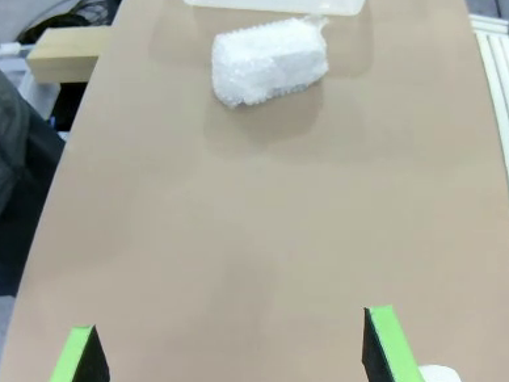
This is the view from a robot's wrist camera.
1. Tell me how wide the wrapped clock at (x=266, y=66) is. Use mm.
96 mm
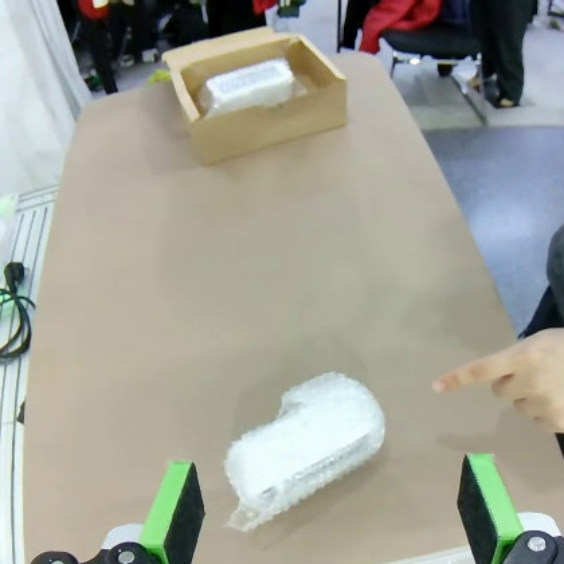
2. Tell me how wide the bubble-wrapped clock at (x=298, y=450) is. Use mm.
73 mm
